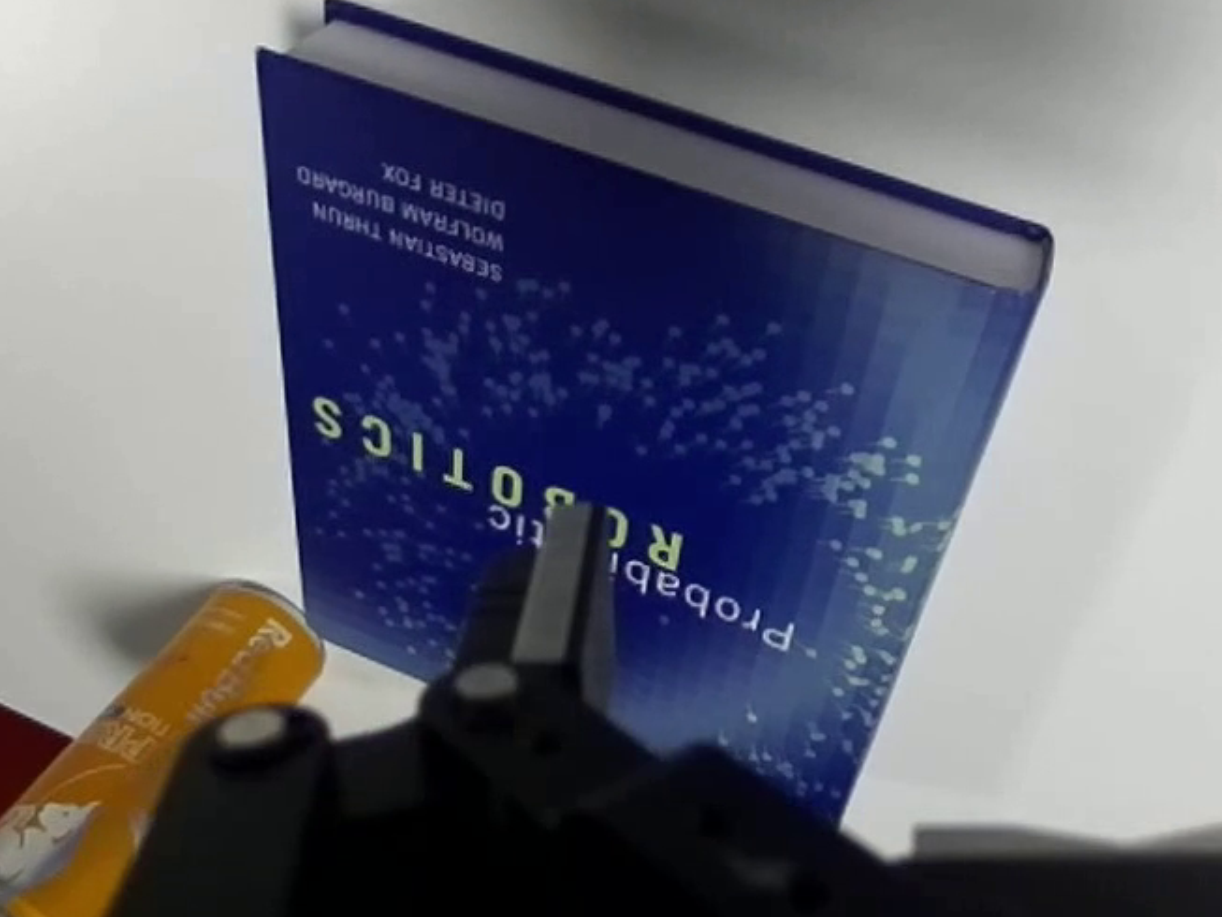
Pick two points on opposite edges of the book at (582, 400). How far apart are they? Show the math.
Real span ~ 20.2 cm
Endpoints: (277, 296), (953, 528)
Span in pixels = sqrt((953 - 277)**2 + (528 - 296)**2) = 715 px
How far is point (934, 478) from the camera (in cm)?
32.2
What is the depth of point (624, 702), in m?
0.42
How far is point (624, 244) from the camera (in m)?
0.32
